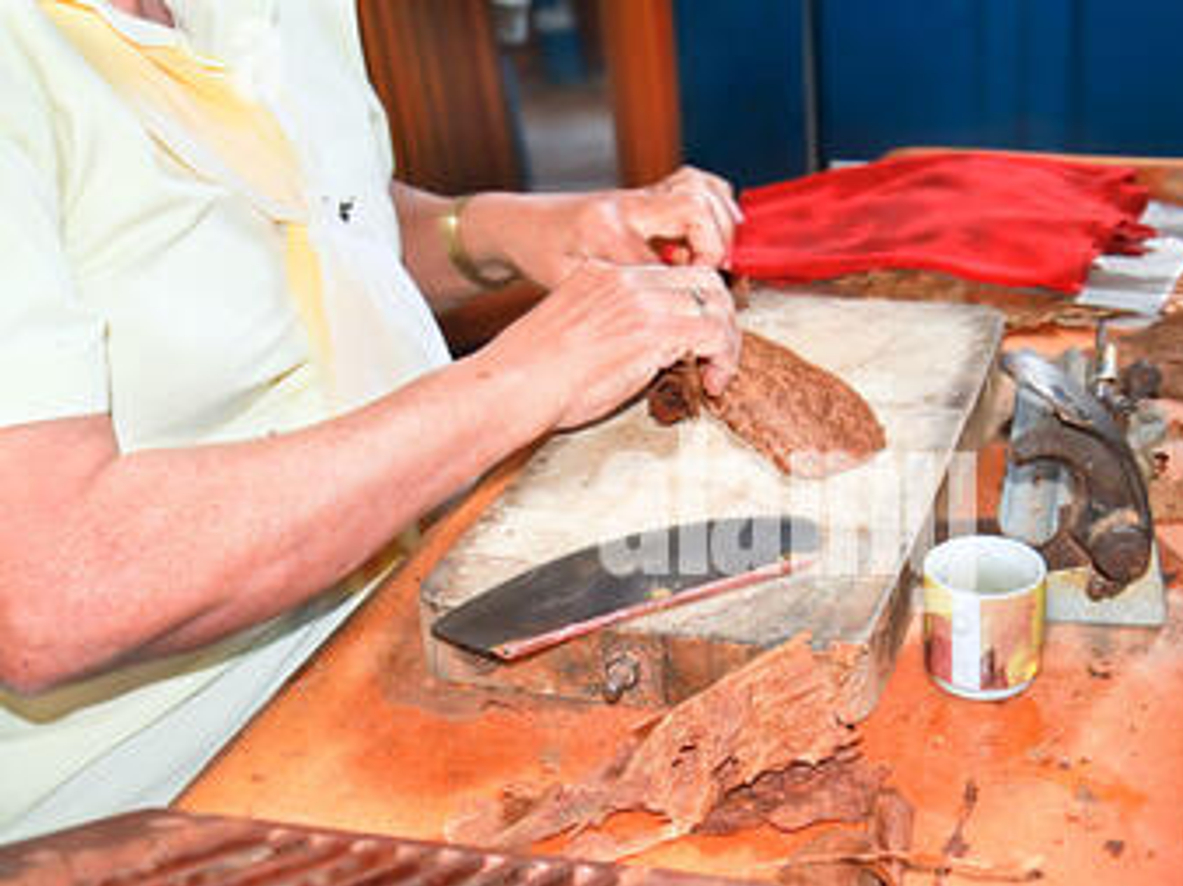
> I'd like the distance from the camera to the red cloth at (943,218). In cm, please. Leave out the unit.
128.3
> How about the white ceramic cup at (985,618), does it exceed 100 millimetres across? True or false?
false
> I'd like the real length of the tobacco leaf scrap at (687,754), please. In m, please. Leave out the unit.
0.164
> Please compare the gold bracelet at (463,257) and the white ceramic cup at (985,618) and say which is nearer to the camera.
white ceramic cup
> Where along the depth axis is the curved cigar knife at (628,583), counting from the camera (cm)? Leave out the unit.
90.2
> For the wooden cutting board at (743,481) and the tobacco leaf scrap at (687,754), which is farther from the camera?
wooden cutting board
